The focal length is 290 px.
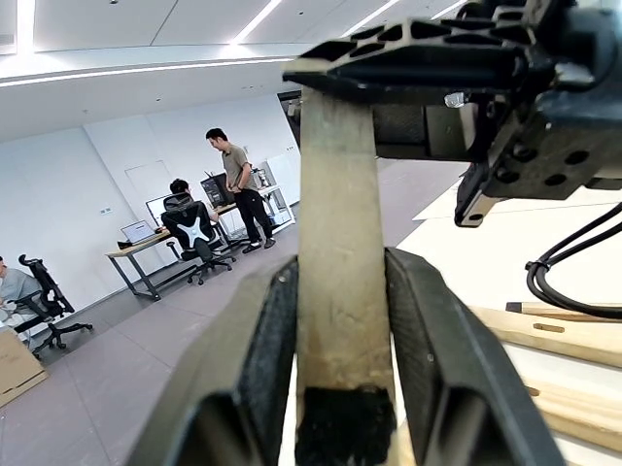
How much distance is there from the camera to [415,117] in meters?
0.138

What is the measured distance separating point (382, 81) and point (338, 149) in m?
0.027

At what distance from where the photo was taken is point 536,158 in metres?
0.101

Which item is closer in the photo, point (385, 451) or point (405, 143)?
point (385, 451)

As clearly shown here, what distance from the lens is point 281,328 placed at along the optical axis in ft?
0.233

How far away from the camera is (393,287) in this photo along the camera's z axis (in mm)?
82

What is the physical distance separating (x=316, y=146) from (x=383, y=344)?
68 mm

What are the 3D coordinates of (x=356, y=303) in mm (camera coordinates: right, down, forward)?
(8, 16, 84)

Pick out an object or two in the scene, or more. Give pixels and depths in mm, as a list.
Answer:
- leg (340, 290): 85 mm

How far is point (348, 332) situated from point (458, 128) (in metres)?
0.111

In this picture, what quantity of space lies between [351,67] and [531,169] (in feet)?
0.238

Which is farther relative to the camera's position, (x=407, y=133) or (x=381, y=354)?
(x=407, y=133)

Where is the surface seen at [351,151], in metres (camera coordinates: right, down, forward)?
(0.008, -0.033, 0.102)

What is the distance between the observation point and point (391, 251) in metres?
0.087

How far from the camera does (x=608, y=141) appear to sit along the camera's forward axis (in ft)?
0.306

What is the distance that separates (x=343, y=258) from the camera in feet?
0.293

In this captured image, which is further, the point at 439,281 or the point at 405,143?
the point at 405,143

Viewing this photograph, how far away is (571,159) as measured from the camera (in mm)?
100
